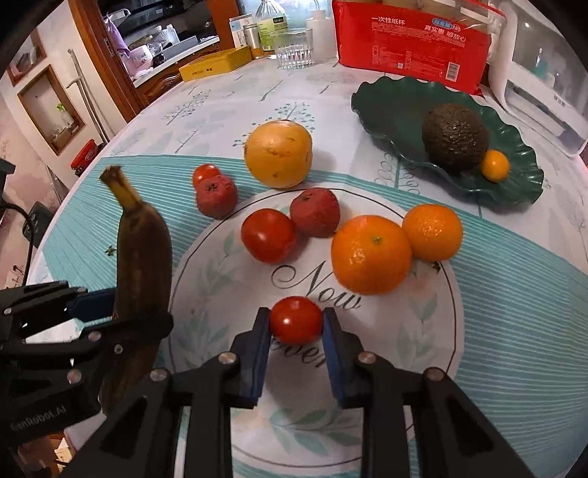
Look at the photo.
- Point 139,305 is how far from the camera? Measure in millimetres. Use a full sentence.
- Point 139,305 lies at roughly 98 millimetres from the camera.
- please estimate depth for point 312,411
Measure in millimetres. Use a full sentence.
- The z-distance from the camera to point 312,411 is 100 millimetres.
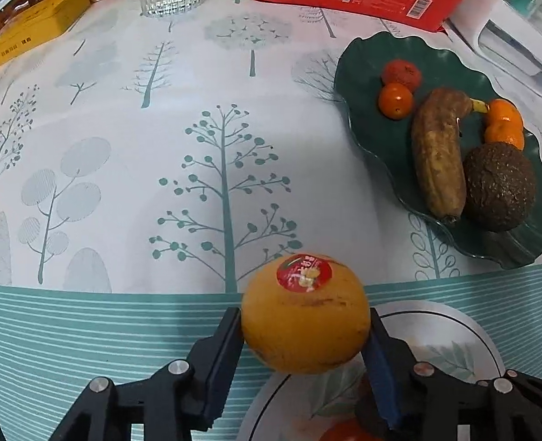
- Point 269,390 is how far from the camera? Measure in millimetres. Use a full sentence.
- Point 269,390 lies at roughly 123 millimetres from the camera.
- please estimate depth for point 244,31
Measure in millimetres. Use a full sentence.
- The z-distance from the camera to point 244,31 is 230 millimetres.
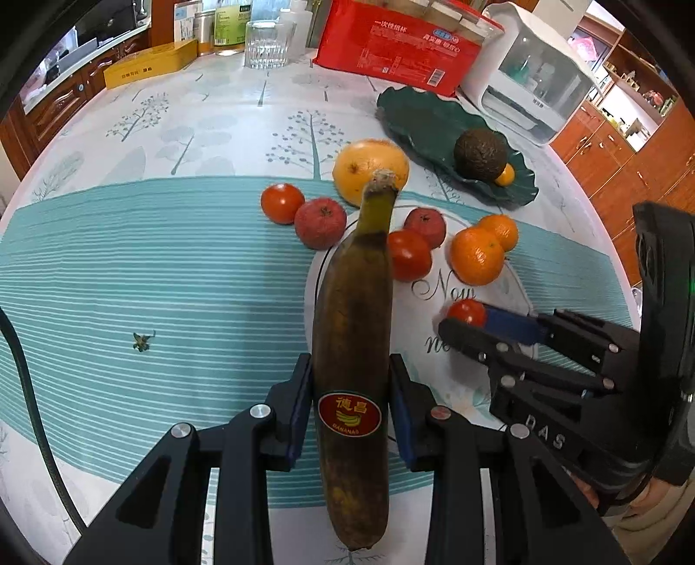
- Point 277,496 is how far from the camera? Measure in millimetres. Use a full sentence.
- Point 277,496 lies at roughly 111 millimetres from the camera.
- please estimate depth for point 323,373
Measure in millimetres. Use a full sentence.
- The z-distance from the camera to point 323,373 is 95 millimetres.
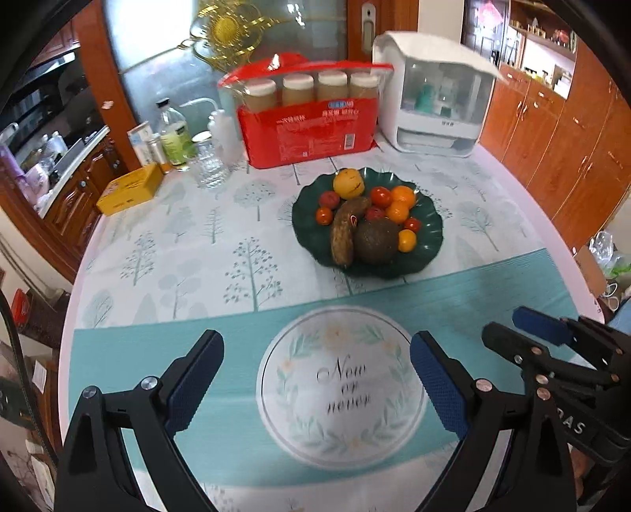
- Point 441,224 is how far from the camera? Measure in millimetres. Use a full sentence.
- Point 441,224 lies at roughly 350 millimetres from the camera.
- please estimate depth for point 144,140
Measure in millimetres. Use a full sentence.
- The z-distance from the camera to point 144,140 is 471 millimetres.
